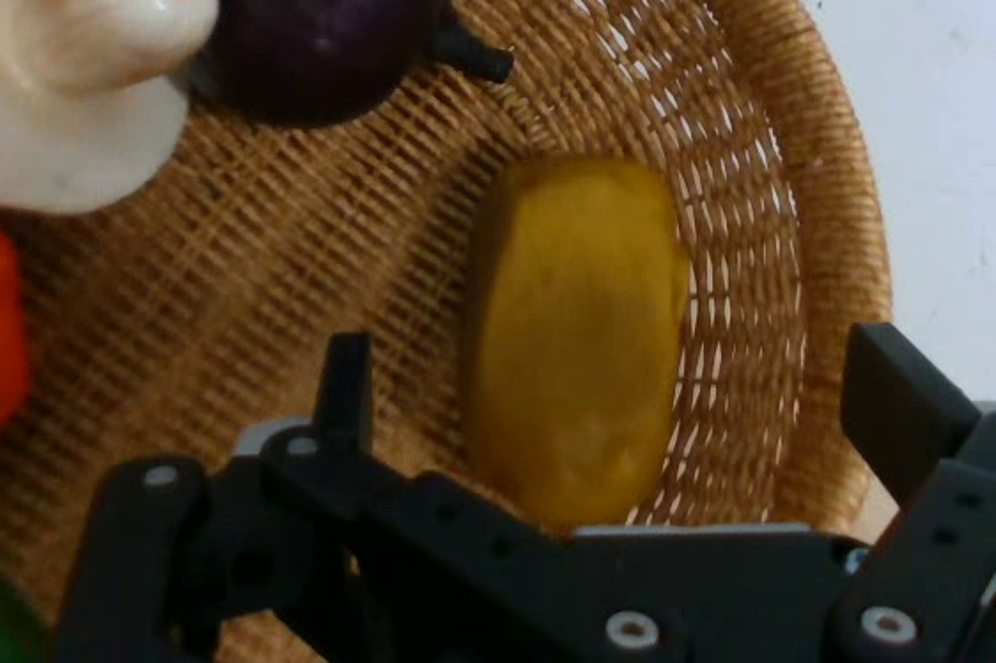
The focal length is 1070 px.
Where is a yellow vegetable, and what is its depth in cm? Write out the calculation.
Pixel: (580, 265)
Edge pixels: (466, 331), (678, 352)
Span in the image = √((678 - 466)² + (352 - 331)²) = 213 px
Real span ≈ 5.0 cm
Depth = focal length × real span / span in the image = 1070 × 5.0 / 213 = 25.1 cm
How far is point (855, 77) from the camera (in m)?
0.358
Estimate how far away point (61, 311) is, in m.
0.267
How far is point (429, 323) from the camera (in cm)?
29.1
